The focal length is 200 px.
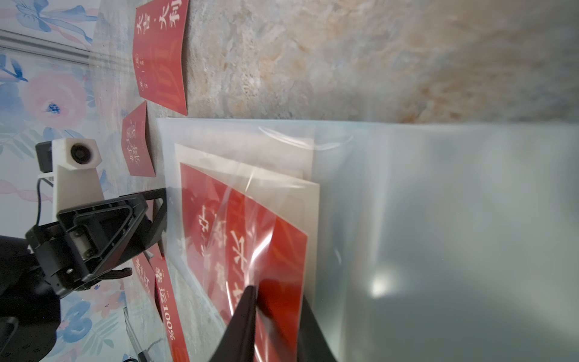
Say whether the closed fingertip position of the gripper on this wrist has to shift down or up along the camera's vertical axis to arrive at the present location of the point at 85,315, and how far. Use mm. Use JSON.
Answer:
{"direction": "down", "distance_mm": 314}

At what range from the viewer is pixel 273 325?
84mm

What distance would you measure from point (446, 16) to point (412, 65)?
0.044 ft

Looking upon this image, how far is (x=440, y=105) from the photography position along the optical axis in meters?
0.065

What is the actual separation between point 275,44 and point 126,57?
11.99 inches

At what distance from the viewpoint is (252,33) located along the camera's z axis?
118 mm

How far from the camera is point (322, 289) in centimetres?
9.5

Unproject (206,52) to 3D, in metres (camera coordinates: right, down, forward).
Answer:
(-0.053, -0.090, 0.153)

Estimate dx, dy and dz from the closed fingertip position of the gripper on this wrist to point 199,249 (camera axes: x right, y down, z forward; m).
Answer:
(-0.067, 0.004, 0.079)

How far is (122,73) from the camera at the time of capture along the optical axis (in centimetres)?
31.9

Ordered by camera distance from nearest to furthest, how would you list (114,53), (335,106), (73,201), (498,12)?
(498,12) → (335,106) → (73,201) → (114,53)

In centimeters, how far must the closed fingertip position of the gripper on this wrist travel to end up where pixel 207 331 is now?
16.7

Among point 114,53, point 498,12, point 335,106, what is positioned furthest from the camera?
point 114,53

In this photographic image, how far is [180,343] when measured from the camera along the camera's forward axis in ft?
0.890

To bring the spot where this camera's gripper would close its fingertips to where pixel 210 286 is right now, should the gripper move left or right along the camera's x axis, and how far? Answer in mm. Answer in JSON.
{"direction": "left", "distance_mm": 54}

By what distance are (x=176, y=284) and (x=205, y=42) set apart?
25.6 cm

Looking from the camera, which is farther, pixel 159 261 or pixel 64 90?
pixel 64 90

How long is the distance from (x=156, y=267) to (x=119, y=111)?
26.3 cm

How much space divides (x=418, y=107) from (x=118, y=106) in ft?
1.506

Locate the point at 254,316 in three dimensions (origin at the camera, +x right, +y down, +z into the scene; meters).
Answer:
(-0.009, 0.050, 0.080)

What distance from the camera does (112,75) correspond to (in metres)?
0.372

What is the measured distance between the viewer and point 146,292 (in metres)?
0.394

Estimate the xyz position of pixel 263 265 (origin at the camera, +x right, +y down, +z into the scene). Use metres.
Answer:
(-0.006, 0.037, 0.096)

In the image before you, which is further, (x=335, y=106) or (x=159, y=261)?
(x=159, y=261)

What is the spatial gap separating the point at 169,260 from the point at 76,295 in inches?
21.92

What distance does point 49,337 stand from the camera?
237mm
